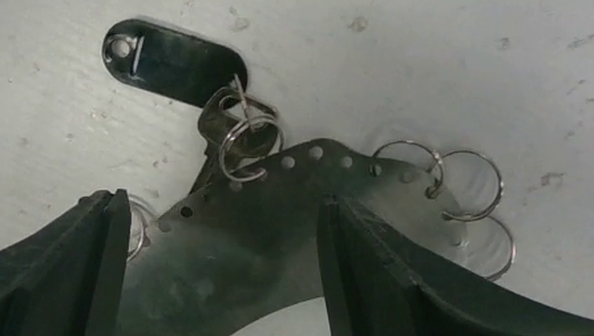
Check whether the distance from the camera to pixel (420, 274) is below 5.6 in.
yes
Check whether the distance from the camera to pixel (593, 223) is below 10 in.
yes
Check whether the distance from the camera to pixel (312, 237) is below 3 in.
no
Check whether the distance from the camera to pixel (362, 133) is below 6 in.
no
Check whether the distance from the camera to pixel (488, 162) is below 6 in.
no
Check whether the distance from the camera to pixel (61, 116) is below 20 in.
yes
